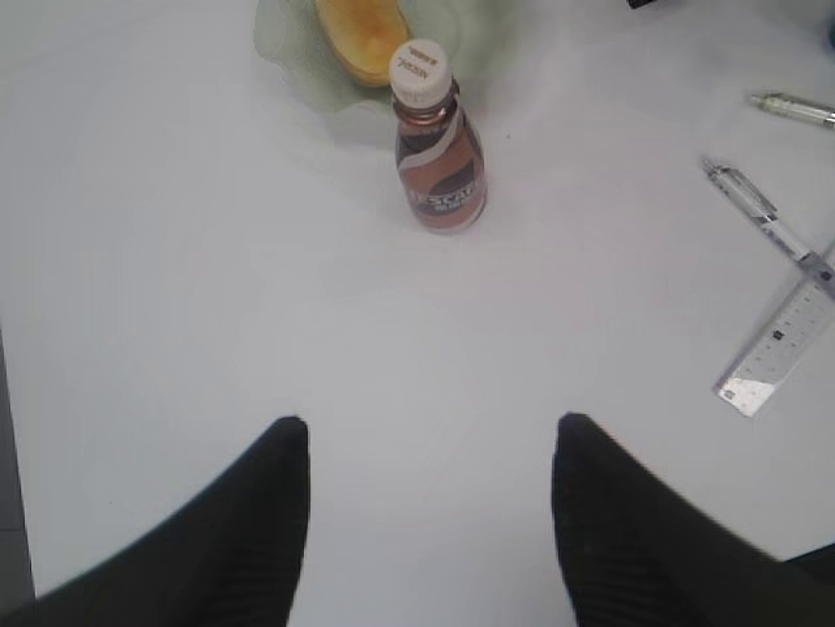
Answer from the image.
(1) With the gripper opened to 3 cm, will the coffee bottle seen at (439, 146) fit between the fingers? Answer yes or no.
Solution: no
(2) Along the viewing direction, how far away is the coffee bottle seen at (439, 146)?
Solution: That's 37.3 cm.
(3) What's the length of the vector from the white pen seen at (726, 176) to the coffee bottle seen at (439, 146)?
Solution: I get 21.8 cm.
